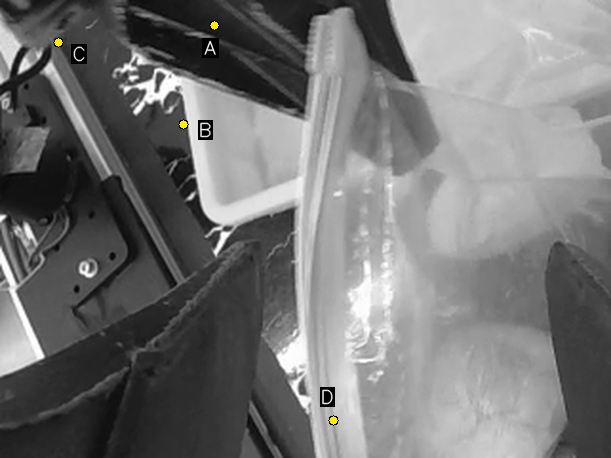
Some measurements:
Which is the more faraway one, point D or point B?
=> point B
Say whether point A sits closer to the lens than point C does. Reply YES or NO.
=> YES.
